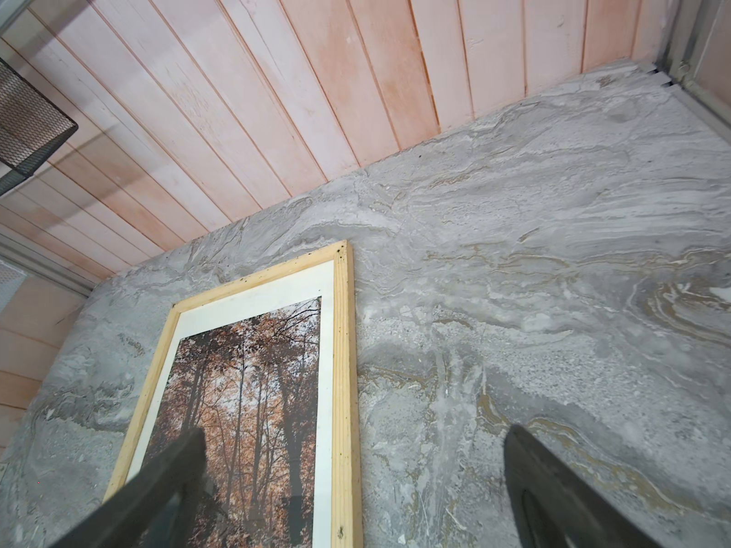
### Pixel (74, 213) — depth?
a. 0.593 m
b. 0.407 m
a.

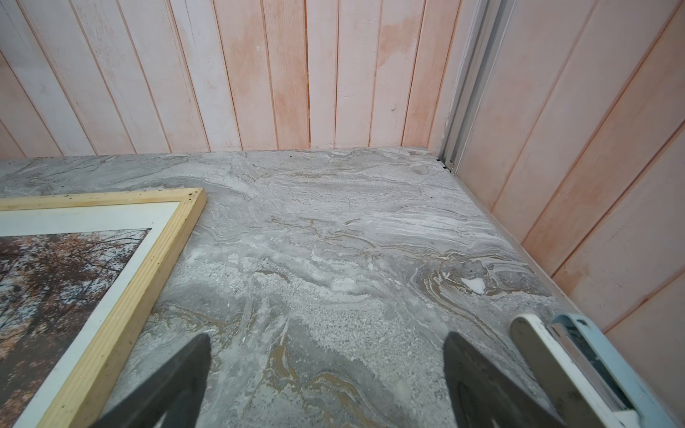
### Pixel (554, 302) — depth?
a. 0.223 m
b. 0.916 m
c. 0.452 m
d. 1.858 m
a.

